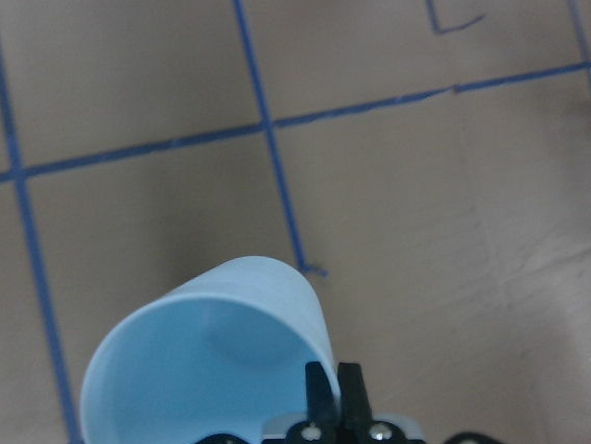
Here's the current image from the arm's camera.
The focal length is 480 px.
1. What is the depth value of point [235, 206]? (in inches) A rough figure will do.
18 in
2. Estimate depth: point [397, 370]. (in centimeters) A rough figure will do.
49 cm
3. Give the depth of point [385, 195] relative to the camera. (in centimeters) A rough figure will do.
51 cm
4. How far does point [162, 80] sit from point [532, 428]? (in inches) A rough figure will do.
21 in
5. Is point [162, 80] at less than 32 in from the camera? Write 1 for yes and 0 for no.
1
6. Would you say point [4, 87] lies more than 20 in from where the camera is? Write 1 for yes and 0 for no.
0
